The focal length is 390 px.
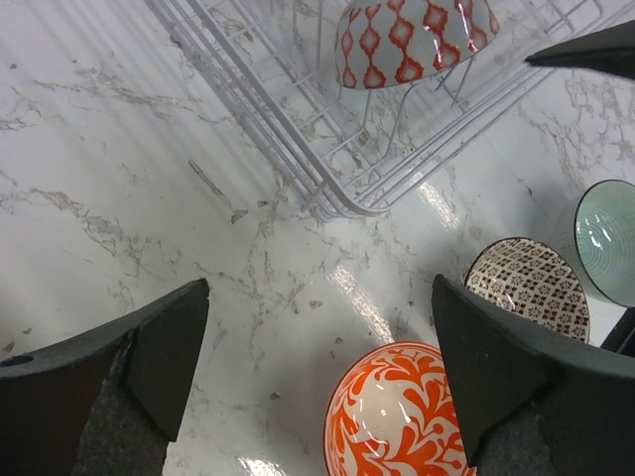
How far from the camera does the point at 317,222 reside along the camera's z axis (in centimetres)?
32.0

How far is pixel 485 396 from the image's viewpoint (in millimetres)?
100

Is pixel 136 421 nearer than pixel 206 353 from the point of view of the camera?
Yes

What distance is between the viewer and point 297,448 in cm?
28.4

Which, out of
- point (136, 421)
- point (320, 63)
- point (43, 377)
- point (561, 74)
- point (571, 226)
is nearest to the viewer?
point (43, 377)

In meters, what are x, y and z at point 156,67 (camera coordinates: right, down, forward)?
(-0.133, -0.137, 0.308)

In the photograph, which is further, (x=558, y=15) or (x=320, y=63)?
(x=558, y=15)

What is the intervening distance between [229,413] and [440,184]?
0.260 meters

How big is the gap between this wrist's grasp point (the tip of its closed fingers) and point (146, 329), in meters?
0.067

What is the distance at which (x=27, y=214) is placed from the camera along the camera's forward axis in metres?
0.265

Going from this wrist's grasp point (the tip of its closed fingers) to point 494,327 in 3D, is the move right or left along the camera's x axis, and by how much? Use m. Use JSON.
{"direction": "right", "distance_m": 0.043}

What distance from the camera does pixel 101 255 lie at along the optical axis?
0.272 metres

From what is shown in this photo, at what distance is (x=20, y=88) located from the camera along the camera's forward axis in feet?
0.913

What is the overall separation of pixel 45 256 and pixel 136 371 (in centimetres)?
22.5

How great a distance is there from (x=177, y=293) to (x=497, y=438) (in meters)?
0.100

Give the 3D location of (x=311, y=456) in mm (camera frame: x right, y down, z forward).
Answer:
(-9, 161, 286)

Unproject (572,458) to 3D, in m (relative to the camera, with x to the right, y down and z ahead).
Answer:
(0.044, 0.039, 0.068)

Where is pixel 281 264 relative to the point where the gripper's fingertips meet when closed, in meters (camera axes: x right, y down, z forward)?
(-0.031, 0.001, 0.156)

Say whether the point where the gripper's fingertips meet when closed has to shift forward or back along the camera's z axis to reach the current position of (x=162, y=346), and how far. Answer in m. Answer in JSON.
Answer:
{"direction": "back", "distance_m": 0.042}

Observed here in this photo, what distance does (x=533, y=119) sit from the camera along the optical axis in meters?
0.405

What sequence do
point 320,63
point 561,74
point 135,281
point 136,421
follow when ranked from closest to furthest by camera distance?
point 136,421 < point 135,281 < point 320,63 < point 561,74

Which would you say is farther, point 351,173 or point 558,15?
point 558,15

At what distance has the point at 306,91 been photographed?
1.113ft

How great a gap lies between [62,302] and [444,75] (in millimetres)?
380

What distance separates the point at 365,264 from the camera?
1.064 ft

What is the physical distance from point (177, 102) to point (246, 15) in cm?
10.5

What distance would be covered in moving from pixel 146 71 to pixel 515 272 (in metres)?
0.344
